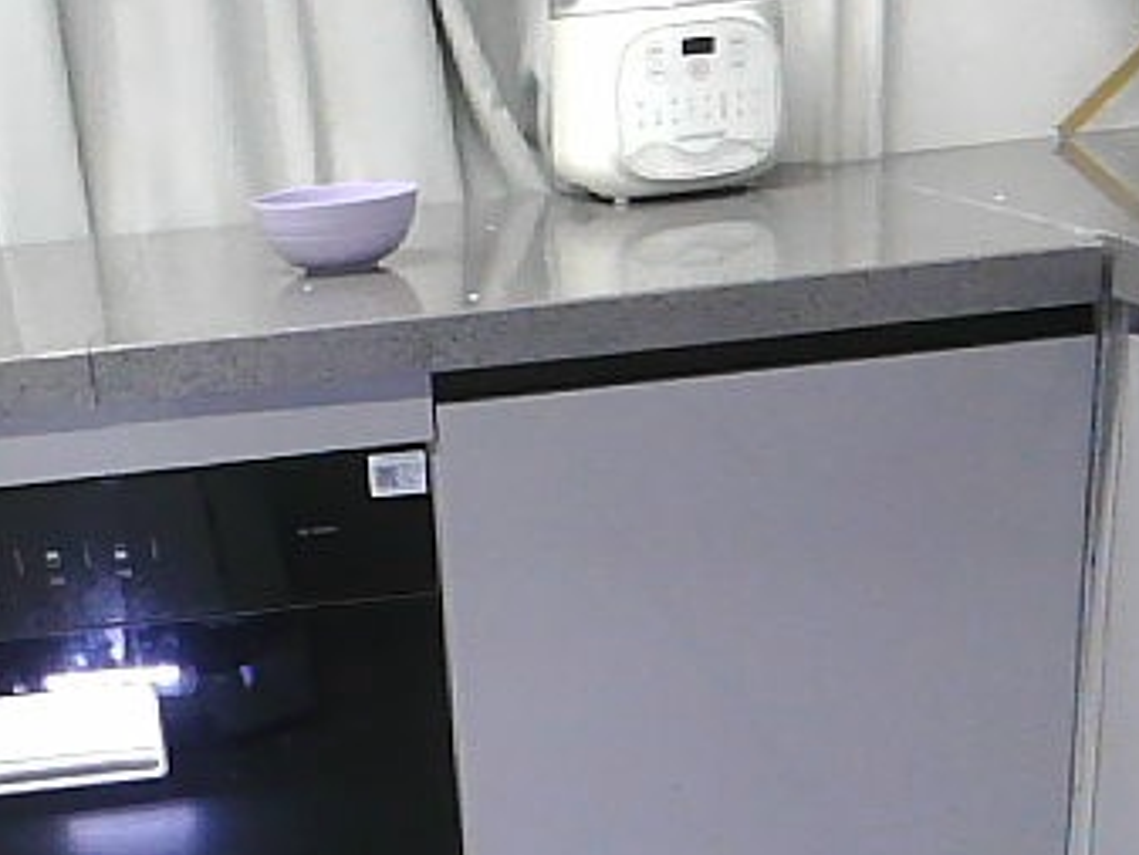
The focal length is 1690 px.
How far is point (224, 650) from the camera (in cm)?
122.2
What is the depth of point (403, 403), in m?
1.16
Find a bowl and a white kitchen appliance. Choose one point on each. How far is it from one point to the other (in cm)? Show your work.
Bowl: pixel (322, 228), depth ≈ 129.6 cm
White kitchen appliance: pixel (667, 35), depth ≈ 146.9 cm
Difference in the image plane ≈ 35.8 cm
Depth difference = 146.9 − 129.6 = 17.3 cm
Distance = √(difference in the image plane² + depth difference²) = √(35.8² + 17.3²) = 39.8 cm
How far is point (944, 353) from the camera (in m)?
1.17
